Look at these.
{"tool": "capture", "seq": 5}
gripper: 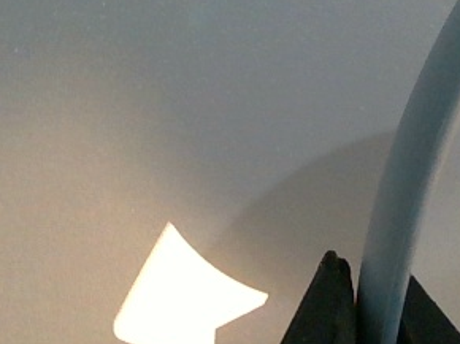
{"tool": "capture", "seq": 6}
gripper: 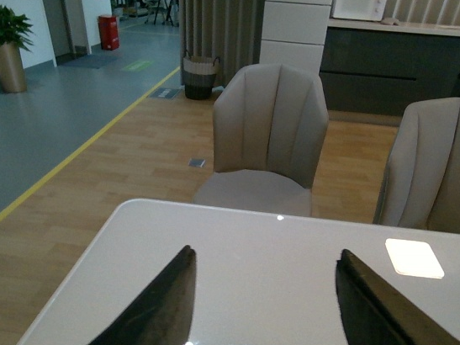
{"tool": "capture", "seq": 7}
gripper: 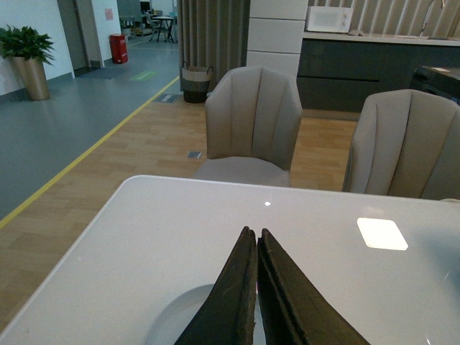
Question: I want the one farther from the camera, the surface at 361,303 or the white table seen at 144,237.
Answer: white table seen at 144,237

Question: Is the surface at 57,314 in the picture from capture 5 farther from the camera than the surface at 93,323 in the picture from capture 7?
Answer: no

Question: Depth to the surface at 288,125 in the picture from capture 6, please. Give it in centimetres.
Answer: 123.2

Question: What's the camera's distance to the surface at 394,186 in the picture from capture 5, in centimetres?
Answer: 8.4

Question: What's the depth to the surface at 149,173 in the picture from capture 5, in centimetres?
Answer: 20.3

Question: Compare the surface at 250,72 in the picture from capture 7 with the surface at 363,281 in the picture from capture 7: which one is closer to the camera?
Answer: surface at 363,281 in the picture from capture 7

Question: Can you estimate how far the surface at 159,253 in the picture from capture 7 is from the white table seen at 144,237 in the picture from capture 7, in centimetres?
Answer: 6.3

